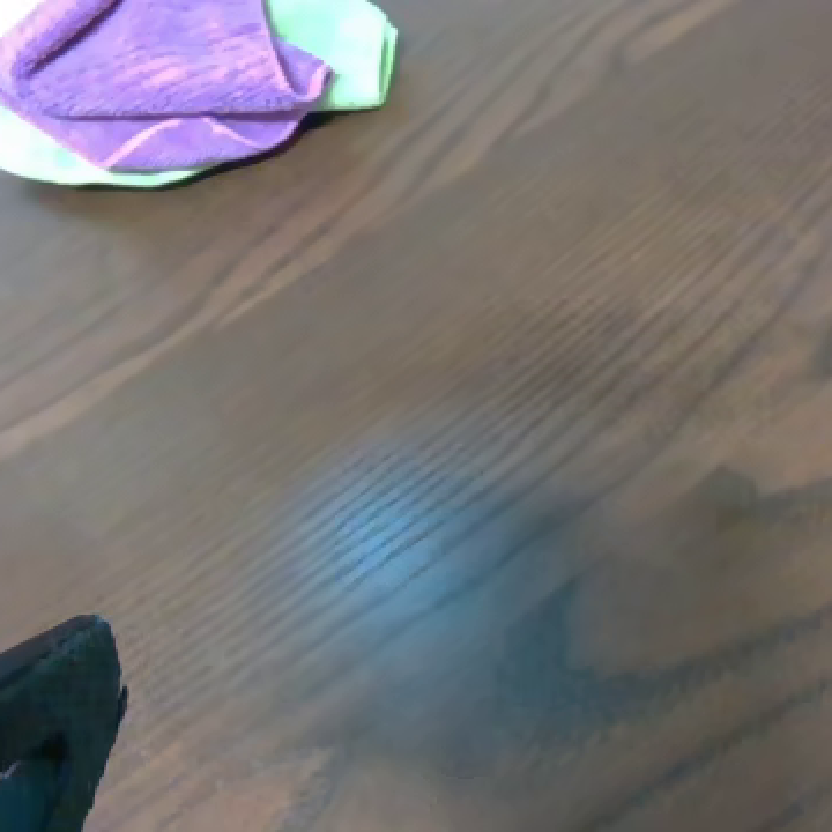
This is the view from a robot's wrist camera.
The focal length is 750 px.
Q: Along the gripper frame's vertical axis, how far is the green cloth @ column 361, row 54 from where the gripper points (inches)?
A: The gripper should go 3.1 in up.
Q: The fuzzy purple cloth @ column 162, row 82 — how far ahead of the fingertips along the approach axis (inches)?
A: Close to 11.9 in.
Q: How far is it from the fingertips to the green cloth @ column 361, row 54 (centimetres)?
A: My estimate: 35.7 cm.
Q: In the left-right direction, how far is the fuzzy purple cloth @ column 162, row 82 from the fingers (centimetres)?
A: Best guess: 14.7 cm left.
